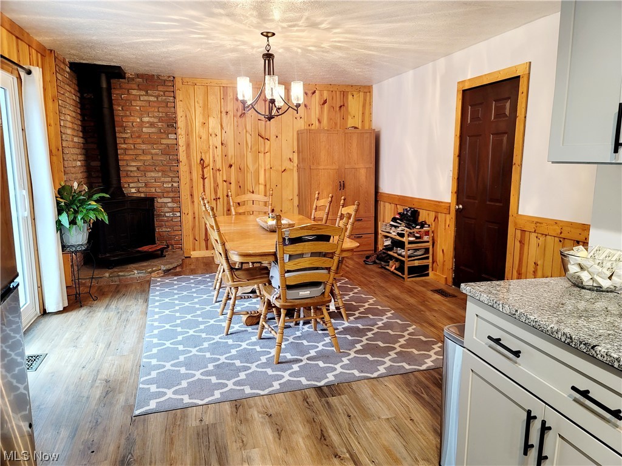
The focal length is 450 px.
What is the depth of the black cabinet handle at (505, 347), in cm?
148.6
